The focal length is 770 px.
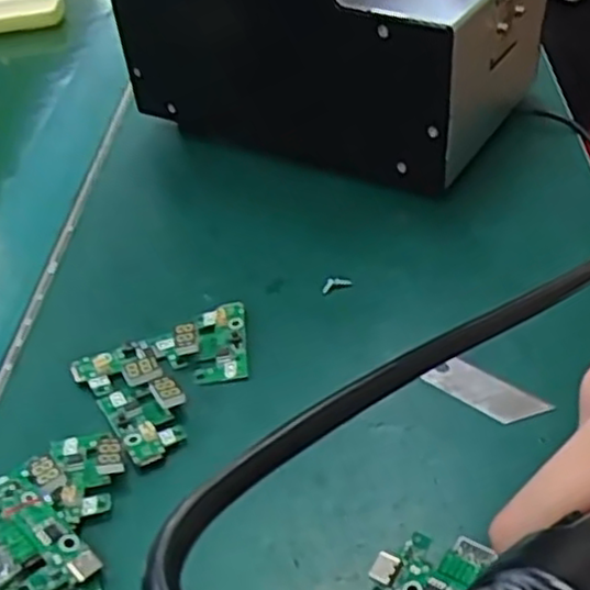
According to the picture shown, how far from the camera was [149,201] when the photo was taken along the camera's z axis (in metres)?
0.40

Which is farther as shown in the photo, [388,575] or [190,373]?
[190,373]

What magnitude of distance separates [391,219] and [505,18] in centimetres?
10.3

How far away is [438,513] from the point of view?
0.753 ft

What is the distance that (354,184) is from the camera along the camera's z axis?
1.250ft

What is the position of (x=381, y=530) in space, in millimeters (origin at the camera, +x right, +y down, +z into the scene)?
(26, 72, 227)

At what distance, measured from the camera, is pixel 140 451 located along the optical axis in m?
0.26

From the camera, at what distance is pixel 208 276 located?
33.9cm

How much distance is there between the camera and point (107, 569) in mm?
224

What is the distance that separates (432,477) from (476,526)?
2.3cm

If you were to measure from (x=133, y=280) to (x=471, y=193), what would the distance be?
0.16 m

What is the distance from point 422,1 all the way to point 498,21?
0.137 ft

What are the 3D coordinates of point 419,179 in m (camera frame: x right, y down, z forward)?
(0.058, -0.053, 0.365)

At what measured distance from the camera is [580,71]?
928 millimetres

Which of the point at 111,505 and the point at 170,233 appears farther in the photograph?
the point at 170,233

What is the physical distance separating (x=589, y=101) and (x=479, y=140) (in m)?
0.65

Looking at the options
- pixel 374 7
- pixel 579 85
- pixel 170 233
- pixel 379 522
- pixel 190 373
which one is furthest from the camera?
pixel 579 85

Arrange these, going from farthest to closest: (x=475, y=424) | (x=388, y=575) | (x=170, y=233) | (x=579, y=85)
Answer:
(x=579, y=85) → (x=170, y=233) → (x=475, y=424) → (x=388, y=575)

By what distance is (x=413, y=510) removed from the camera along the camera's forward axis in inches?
9.10

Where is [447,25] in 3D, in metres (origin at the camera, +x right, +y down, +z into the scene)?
(0.060, -0.103, 0.312)

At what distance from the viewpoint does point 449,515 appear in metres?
0.23

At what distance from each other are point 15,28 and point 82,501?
1.670ft
